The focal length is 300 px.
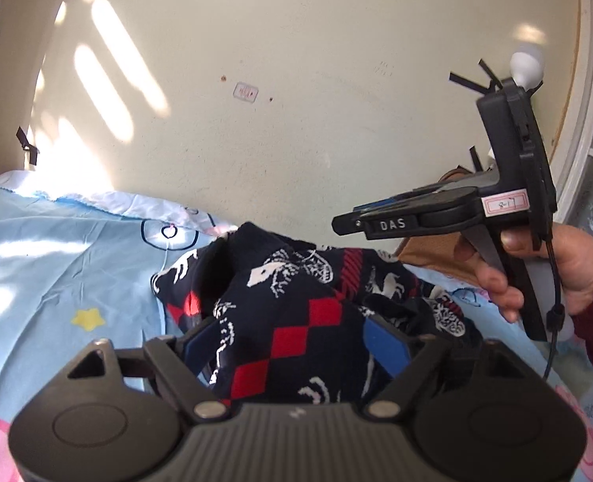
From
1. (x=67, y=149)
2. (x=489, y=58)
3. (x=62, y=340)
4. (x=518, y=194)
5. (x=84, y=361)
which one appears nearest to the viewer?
(x=84, y=361)

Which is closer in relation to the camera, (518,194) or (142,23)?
(518,194)

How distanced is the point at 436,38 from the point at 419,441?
23.22 inches

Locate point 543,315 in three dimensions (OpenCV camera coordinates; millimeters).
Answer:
(176, 51, 150)

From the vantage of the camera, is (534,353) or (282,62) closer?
(282,62)

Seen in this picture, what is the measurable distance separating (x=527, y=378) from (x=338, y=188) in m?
0.459

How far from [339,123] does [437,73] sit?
0.729 ft

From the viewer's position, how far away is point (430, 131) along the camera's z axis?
18.90 inches

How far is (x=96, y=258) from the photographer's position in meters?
0.260

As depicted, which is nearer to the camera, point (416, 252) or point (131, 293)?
point (131, 293)

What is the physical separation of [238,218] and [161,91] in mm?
245

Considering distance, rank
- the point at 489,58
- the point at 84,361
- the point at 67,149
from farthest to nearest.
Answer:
the point at 489,58
the point at 67,149
the point at 84,361

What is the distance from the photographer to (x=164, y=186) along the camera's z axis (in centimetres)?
43.4

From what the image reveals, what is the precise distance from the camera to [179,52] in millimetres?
348

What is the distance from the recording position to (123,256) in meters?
0.284

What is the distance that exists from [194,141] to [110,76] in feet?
0.600

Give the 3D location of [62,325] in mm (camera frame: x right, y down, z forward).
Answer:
(-182, 63, 170)

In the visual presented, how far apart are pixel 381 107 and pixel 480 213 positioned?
370mm

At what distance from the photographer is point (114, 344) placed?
18.2 cm

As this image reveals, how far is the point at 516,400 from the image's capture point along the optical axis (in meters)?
0.049

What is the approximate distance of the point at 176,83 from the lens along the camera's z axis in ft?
1.212

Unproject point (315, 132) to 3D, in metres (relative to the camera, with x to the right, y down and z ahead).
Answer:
(0.030, -0.172, 0.447)

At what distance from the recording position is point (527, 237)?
0.135m
